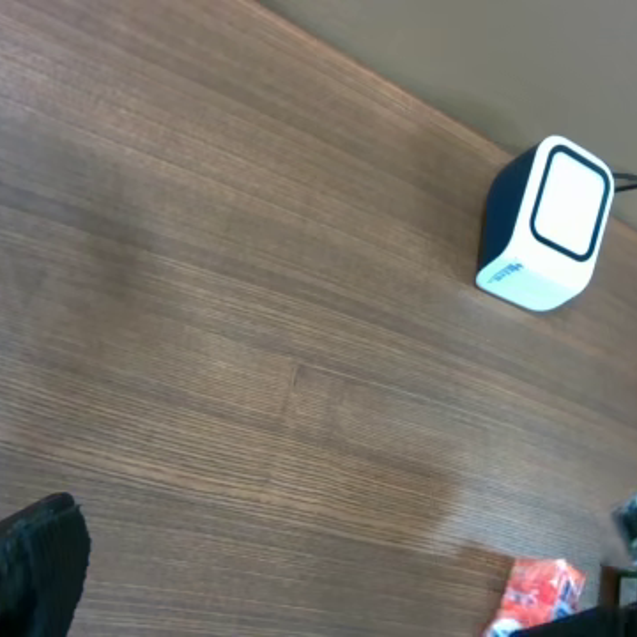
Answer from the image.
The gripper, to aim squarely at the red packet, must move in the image down.
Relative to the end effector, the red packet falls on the right.
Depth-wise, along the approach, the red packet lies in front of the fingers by 9 inches.
